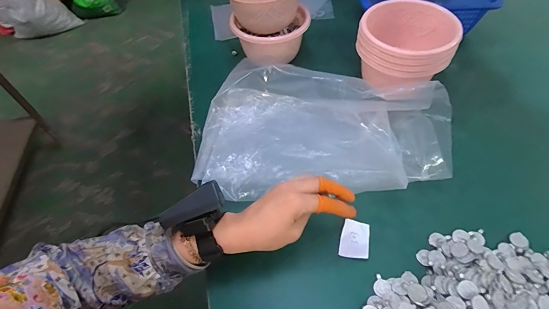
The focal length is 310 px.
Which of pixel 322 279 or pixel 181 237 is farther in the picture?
pixel 322 279

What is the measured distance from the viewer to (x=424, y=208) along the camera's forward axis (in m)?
0.43

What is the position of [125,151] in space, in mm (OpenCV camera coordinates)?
(-697, -13, 1427)

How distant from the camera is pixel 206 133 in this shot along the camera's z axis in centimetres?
51.1

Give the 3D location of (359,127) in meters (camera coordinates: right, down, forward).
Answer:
(0.141, -0.044, 0.504)

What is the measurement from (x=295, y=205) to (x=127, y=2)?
220.9 centimetres

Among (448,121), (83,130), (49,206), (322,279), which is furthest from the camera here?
(83,130)

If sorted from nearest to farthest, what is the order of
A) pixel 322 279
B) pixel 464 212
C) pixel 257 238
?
1. pixel 257 238
2. pixel 322 279
3. pixel 464 212

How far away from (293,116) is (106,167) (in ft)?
3.76

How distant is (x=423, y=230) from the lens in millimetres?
409

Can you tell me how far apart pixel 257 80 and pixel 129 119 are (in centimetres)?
123.7

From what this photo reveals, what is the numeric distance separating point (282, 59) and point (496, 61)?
412mm

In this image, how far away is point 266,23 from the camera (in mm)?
536

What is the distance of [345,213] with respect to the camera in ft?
1.16

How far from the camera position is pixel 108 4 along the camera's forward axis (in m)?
1.93

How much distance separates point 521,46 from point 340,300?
0.64 m

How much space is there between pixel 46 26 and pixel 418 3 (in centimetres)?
215.1

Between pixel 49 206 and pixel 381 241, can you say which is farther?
pixel 49 206

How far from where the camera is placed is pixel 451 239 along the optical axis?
0.39 metres

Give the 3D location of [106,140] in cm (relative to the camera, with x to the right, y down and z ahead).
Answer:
(-81.0, -6.9, 147.1)

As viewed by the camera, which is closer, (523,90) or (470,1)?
(523,90)

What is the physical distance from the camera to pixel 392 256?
1.279 feet

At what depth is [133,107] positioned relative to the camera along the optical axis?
159.9 cm
